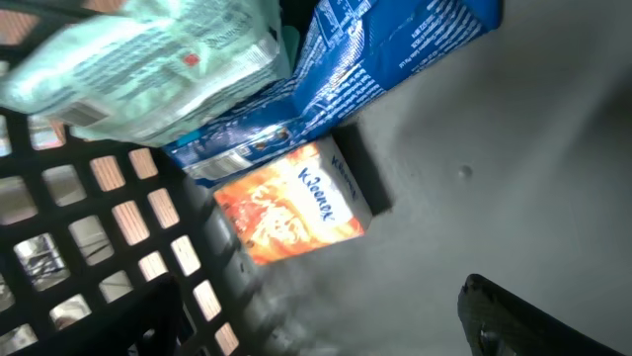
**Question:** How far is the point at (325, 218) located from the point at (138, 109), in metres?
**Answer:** Roughly 0.099 metres.

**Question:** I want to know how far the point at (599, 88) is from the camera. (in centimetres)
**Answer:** Looks like 12.6 centimetres.

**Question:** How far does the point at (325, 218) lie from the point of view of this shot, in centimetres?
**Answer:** The depth is 16.0 centimetres.

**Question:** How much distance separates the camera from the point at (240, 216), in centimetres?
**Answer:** Roughly 17.8 centimetres.

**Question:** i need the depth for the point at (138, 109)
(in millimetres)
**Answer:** It's 141 millimetres away.

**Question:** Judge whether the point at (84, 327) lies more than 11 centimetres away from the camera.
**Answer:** no

